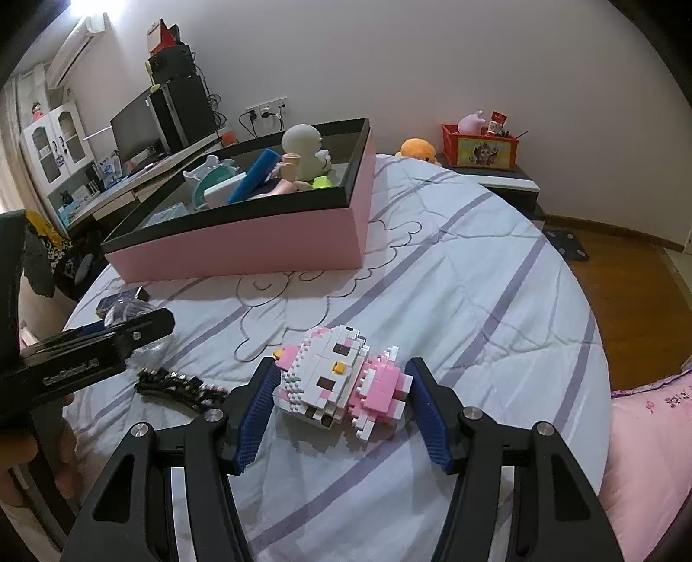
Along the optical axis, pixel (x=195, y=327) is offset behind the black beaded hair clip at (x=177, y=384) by 0.040m.
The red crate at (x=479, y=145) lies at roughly 0.868m from the camera.
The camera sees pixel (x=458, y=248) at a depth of 0.166m.
